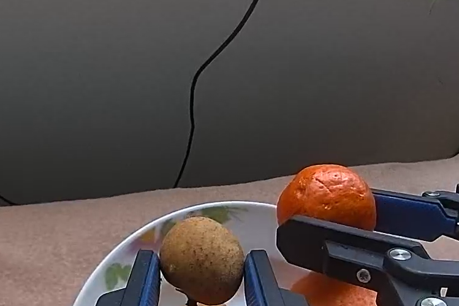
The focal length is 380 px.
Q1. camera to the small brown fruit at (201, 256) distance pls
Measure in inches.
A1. The camera is 4.4 in from the small brown fruit at (201, 256).

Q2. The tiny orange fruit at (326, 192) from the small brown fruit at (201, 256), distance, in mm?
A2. 56 mm

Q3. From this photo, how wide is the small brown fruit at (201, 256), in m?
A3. Approximately 0.029 m.

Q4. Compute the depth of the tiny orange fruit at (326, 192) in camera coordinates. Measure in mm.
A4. The camera is 135 mm from the tiny orange fruit at (326, 192).

